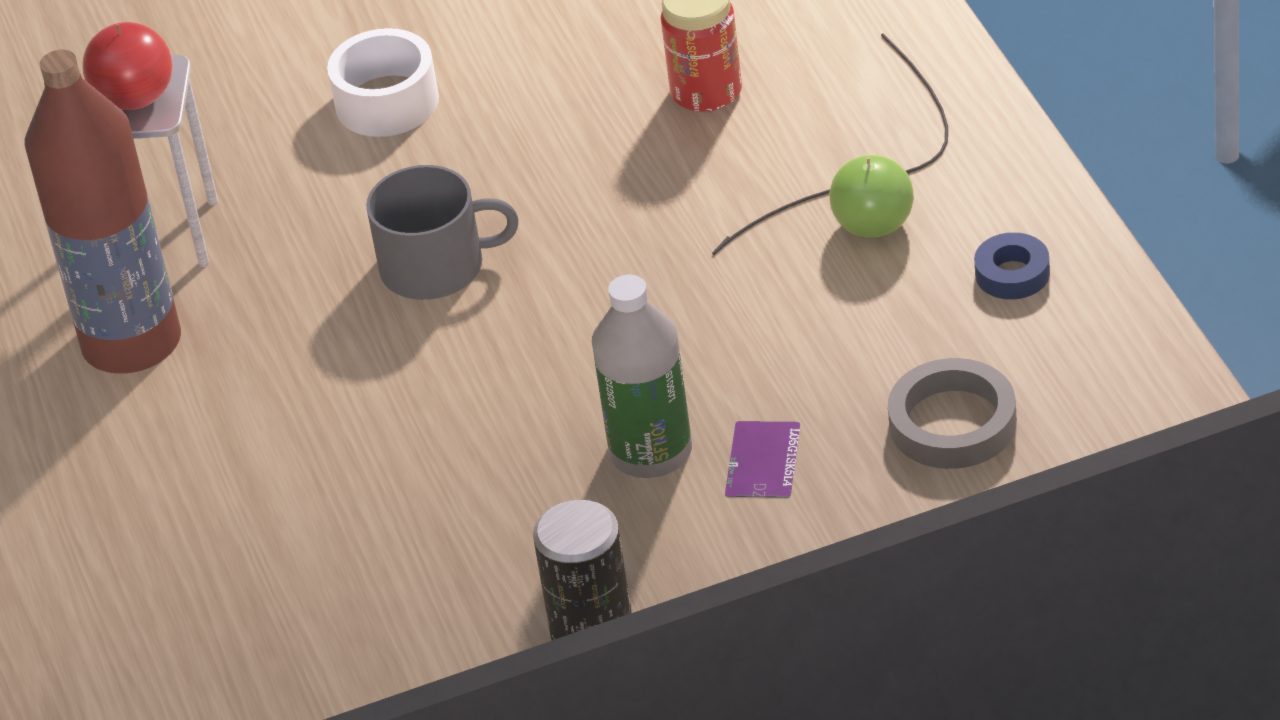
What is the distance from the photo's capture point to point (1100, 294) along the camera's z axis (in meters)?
3.416

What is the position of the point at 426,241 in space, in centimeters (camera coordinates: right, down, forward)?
(-18.2, -10.1, 345.2)

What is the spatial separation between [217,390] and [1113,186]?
1.573 metres

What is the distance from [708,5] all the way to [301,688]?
76.1 centimetres

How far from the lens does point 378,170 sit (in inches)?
142.85

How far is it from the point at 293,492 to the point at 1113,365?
0.685m

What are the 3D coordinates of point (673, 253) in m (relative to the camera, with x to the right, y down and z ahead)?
(0.029, -0.092, 3.508)

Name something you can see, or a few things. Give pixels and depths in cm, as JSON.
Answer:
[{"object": "bottle", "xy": [641, 383], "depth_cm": 324.1}]

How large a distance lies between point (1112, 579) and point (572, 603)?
431 millimetres

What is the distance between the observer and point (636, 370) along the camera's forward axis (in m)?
3.231

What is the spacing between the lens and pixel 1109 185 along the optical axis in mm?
4710

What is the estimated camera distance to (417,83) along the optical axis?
11.939 ft

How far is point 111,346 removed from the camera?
11.316 feet

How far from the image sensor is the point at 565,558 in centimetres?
309.4

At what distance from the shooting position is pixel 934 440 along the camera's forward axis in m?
3.278

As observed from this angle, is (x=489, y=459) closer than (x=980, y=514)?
No

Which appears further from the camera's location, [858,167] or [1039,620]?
[858,167]
